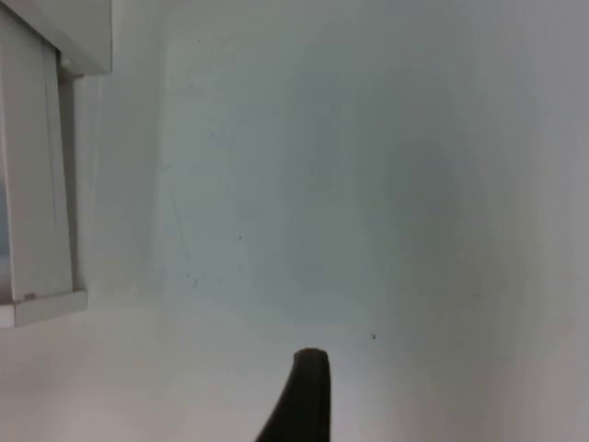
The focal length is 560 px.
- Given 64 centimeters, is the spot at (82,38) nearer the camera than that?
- yes
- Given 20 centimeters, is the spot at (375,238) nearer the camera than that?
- no
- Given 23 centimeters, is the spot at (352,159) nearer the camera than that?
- no
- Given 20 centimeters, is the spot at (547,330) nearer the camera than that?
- no
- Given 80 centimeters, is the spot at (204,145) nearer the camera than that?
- yes
